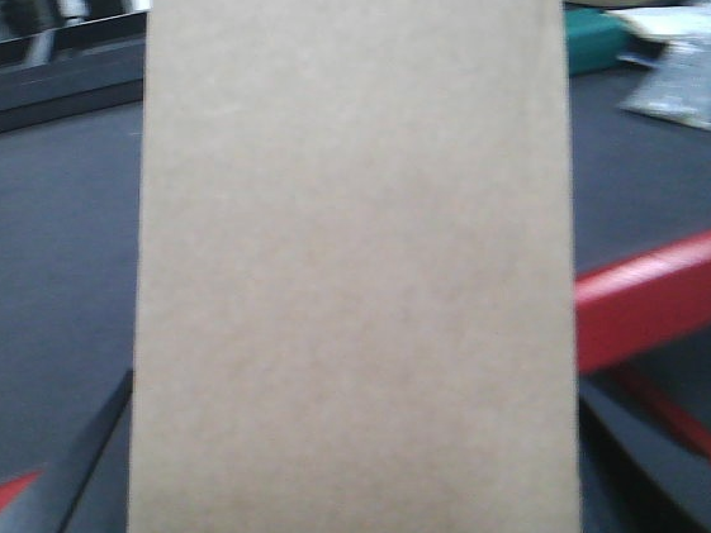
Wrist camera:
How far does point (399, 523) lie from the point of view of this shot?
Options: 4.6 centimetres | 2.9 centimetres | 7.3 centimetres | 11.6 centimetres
7.3 centimetres
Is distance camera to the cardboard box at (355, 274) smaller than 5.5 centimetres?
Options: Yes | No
No
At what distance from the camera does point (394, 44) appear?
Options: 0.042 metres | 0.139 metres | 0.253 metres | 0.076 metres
0.076 metres
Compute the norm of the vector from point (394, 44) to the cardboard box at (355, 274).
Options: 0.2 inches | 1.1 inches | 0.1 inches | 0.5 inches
1.1 inches
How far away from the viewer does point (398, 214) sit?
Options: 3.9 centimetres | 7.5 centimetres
7.5 centimetres
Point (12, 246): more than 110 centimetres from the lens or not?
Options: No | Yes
No
